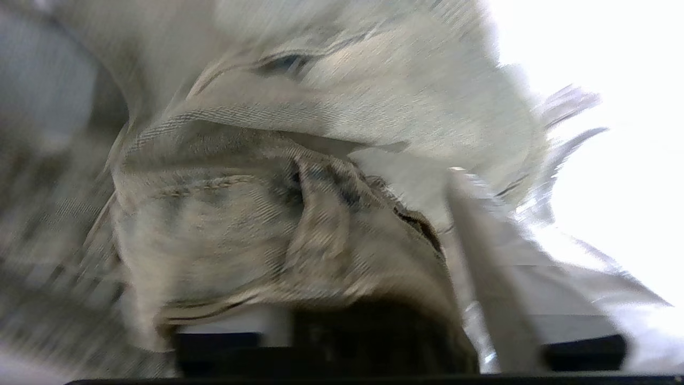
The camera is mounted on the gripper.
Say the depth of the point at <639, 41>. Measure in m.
Its depth is about 0.256 m.
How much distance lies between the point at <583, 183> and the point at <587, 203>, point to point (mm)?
Somewhere around 22 mm.
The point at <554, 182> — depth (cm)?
The camera is 27.1 cm from the point at <554, 182>.
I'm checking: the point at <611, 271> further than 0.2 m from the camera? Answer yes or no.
yes
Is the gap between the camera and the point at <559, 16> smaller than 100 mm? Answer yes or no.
no
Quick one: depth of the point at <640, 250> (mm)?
It's 326 mm away.
